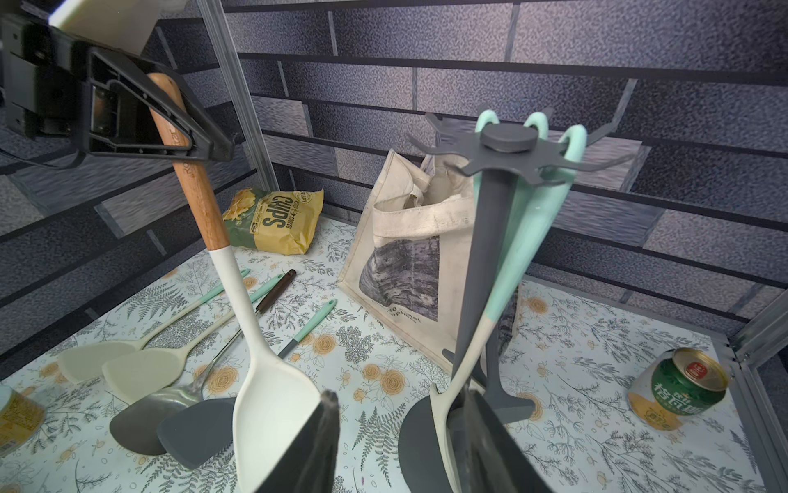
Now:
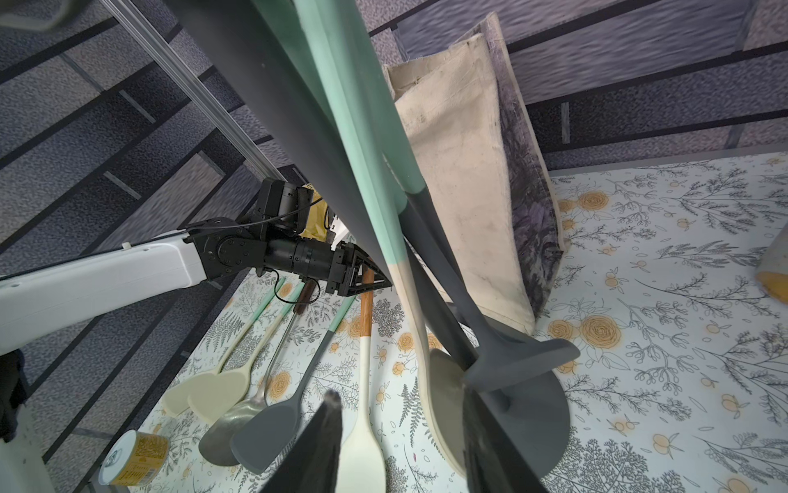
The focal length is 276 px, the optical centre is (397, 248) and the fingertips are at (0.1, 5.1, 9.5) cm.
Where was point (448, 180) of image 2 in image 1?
[458, 261]
